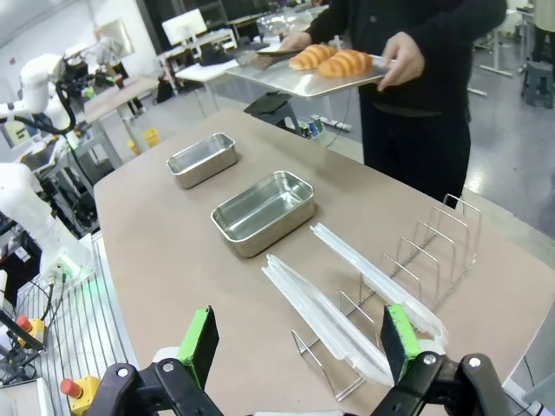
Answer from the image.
Judging from the image, how far is pixel (x=115, y=29) from pixel (x=445, y=35)?
[1] 294 centimeters [2] 1181 centimeters [3] 589 centimeters
Answer: [3] 589 centimeters
Judging from the image, how far is pixel (x=77, y=267) from pixel (x=122, y=377)?
[1] 96 centimeters [2] 160 centimeters
Answer: [1] 96 centimeters
Judging from the image, how far is pixel (x=42, y=167) from pixel (x=112, y=394)?
[1] 251 centimeters [2] 130 centimeters
Answer: [1] 251 centimeters
how far away is pixel (x=445, y=35) from the camera in this shot
[1] 102 centimeters [2] 65 centimeters [3] 42 centimeters
Answer: [3] 42 centimeters
What's the distance from my viewpoint to pixel (x=112, y=394)?
[1] 4 centimeters [2] 8 centimeters
Answer: [2] 8 centimeters
From where the camera stands, is pixel (x=42, y=167) or pixel (x=428, y=13) closer?
[1] pixel (x=428, y=13) [2] pixel (x=42, y=167)
Answer: [1] pixel (x=428, y=13)
Quick one: how much further out is pixel (x=77, y=267) than pixel (x=122, y=377)?
[1] 77 centimeters [2] 45 centimeters
Answer: [1] 77 centimeters
